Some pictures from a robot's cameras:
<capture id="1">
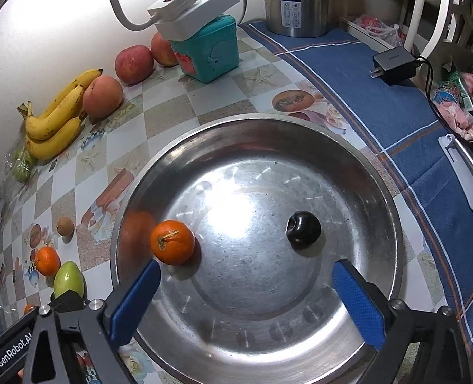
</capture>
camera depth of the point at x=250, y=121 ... 0.181 metres
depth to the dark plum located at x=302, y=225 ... 0.145 metres
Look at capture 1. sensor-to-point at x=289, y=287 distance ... 0.149 metres
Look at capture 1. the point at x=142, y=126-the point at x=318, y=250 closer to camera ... The point at x=318, y=250
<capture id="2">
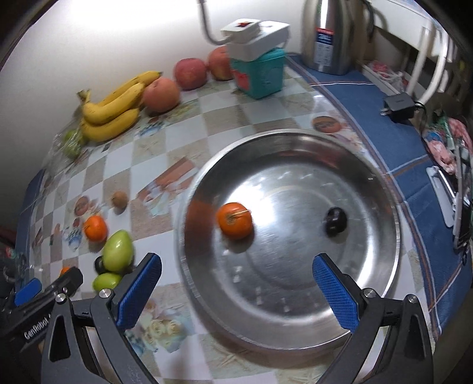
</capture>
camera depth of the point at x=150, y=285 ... 0.089 metres
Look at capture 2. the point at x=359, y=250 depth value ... 0.160 metres
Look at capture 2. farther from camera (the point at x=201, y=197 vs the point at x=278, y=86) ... The point at x=278, y=86
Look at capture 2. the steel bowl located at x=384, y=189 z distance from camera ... 0.150 metres
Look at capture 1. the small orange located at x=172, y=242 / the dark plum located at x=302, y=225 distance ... 0.098 metres
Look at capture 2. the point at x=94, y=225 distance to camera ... 0.190 metres
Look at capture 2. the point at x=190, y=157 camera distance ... 0.240 metres
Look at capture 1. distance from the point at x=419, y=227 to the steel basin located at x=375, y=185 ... 0.080 metres
